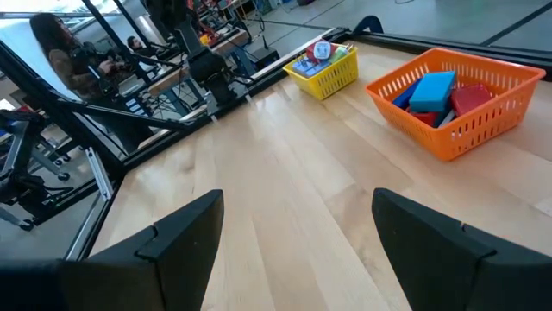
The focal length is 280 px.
Prompt: Which side would I find the red block at (470,96) on relative to my fingers, left or right?
Response: Right.

Prompt: Depth of the red block at (470,96) from the viewer (cm)?
Response: 30 centimeters.

Prompt: Tell me whether the jaws would still fall short of the orange tray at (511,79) once pushed 10 centimeters along their axis.
Response: Yes.

Prompt: Before grasping the orange tray, what lateral and vertical alignment move is needed (cm)?
Response: Right: 23 centimeters, up: 3 centimeters.

